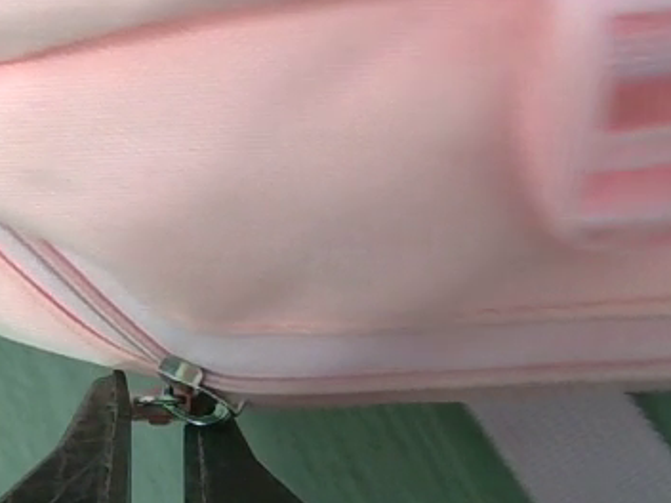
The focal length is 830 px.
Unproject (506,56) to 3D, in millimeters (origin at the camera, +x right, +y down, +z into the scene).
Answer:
(18, -21, 98)

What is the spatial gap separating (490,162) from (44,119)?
2.11 inches

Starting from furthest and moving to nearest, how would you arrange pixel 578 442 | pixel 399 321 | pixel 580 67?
pixel 578 442
pixel 399 321
pixel 580 67

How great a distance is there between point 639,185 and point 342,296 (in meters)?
0.04

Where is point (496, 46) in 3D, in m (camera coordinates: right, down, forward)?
(0.017, -0.022, 0.098)

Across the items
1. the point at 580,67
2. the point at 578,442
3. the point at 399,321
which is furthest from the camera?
the point at 578,442

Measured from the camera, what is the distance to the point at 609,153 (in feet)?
0.33

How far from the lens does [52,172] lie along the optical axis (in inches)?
3.94

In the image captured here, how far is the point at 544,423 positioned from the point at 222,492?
0.09 m

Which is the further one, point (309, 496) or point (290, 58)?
point (309, 496)

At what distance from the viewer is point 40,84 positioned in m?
0.10

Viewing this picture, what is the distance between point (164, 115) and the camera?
0.320 feet

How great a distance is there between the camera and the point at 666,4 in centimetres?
9.3

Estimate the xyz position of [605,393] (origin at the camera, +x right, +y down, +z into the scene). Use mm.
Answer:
(50, 27, 166)

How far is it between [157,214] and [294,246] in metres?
0.02

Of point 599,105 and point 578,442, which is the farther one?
point 578,442

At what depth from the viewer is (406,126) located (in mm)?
100

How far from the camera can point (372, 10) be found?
96 mm

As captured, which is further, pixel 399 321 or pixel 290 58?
pixel 399 321

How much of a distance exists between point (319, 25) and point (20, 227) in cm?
4.7

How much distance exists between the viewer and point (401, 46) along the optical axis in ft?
0.32

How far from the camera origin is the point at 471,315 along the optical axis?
0.12 m
